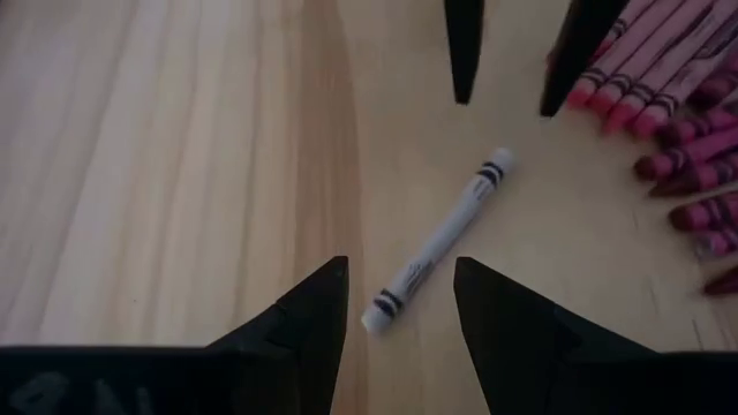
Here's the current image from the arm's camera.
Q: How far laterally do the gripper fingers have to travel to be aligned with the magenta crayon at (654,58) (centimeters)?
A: 9.7 right
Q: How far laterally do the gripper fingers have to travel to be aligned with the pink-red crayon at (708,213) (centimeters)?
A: 9.6 right
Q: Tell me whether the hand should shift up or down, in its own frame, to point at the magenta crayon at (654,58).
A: up
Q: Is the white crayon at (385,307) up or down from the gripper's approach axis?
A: down
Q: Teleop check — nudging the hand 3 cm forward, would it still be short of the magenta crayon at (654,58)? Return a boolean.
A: true
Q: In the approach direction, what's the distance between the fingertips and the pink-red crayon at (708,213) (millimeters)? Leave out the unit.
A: 13
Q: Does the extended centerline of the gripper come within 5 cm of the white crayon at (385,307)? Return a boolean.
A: true
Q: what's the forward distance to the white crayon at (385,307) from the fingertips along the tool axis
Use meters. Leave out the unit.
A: 0.014
